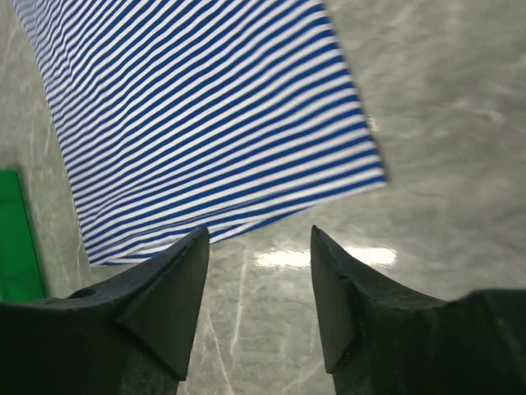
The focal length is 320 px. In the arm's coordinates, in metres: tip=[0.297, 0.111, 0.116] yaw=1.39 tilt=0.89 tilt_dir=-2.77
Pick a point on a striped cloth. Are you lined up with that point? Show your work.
Striped cloth: at (203, 113)
Where the gripper would land if it went straight down: (343, 203)
Offset right in the picture ≈ -0.134 m
Offset up in the picture ≈ 0.072 m
Picture right, in the arm's axes = (cos(yaw), sin(yaw)) = (cos(1.39), sin(1.39)) = (0.180, 0.984)
Picture up, in the arm's axes = (-sin(yaw), cos(yaw)) = (-0.984, 0.180)
Move = offset right × picture right + offset up × picture up = -0.134 × (0.180, 0.984) + 0.072 × (-0.984, 0.180) = (-0.095, -0.119) m
New position = tip + move = (0.297, 0.111) + (-0.095, -0.119) = (0.202, -0.008) m
Length of the move = √((-0.095)² + (-0.119)²) = 0.152 m
Lined up (within 0.02 m)? 0.152 ≥ 0.02, so no
